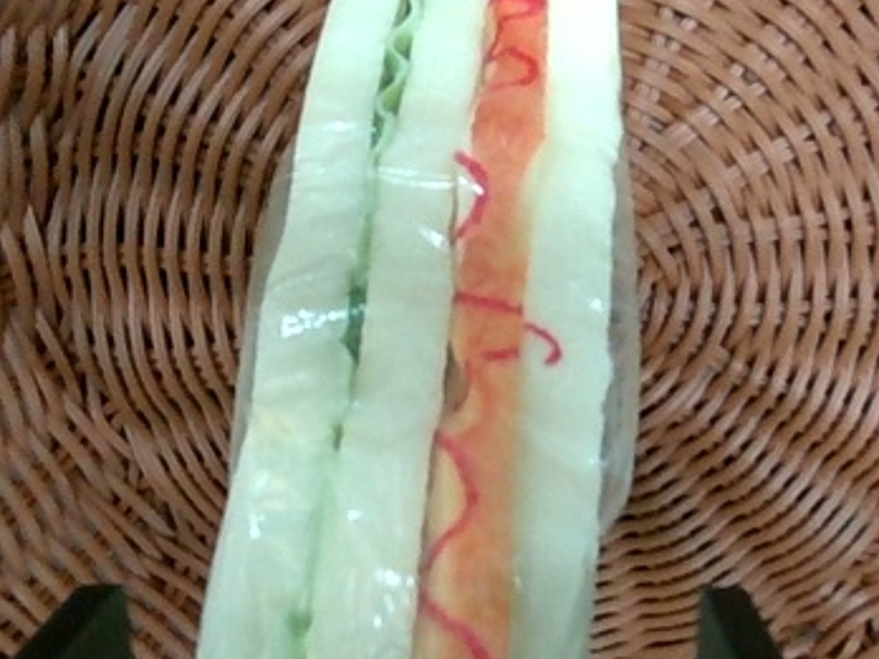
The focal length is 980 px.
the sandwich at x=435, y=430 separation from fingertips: 48 millimetres
